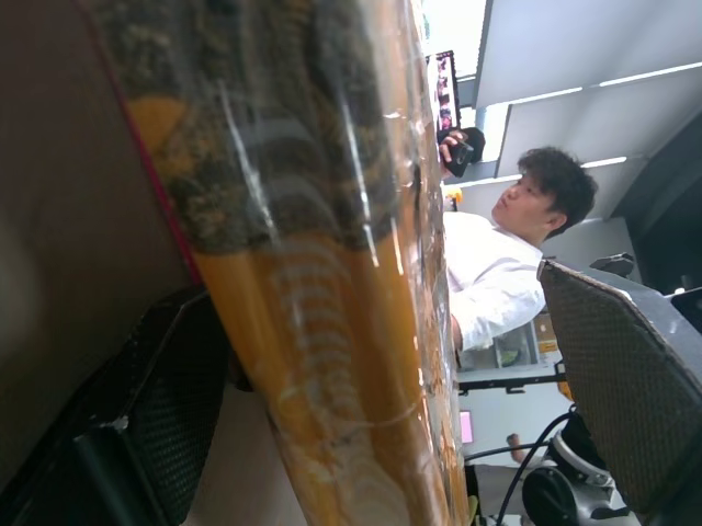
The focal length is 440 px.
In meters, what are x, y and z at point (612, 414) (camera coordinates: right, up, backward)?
(0.046, -0.026, -0.075)

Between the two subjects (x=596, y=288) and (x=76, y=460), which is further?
(x=596, y=288)

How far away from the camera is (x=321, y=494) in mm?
66

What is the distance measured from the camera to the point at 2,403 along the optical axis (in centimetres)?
6.1

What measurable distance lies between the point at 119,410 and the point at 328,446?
0.029 m

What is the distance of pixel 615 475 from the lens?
7.2 centimetres

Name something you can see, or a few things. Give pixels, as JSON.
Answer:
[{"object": "white shirt", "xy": [488, 279]}]

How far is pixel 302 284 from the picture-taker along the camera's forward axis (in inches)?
2.18

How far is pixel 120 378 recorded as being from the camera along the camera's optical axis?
0.198 ft

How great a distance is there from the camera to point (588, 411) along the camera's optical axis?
0.083 metres

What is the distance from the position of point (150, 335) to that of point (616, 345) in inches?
2.96

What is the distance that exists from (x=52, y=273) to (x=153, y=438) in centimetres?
3.0

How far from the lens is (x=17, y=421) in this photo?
0.062 metres

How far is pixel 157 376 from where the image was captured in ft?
0.205

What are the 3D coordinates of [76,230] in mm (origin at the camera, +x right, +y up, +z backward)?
(-45, 6, -70)

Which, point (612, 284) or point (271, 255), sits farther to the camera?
point (612, 284)

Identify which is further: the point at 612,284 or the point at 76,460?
the point at 612,284
